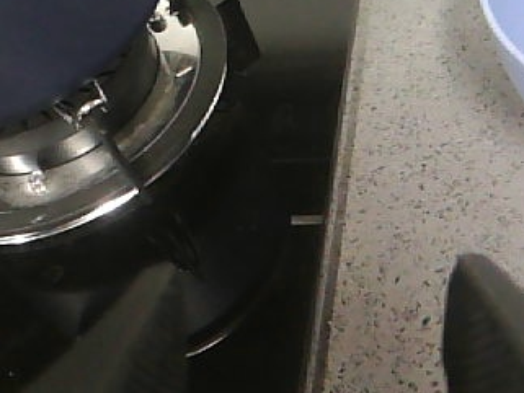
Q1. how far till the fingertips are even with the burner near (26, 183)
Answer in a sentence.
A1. To be level with the burner near (26, 183), the gripper must still advance 23.2 cm.

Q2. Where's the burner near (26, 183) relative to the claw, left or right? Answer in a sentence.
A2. To reach the burner near (26, 183), the hand has to go left.

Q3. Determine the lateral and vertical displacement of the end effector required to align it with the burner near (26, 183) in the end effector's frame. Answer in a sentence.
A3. Aligning the claw with the burner near (26, 183) in the gripper frame takes 13.0 cm to the left and 9.2 cm down.

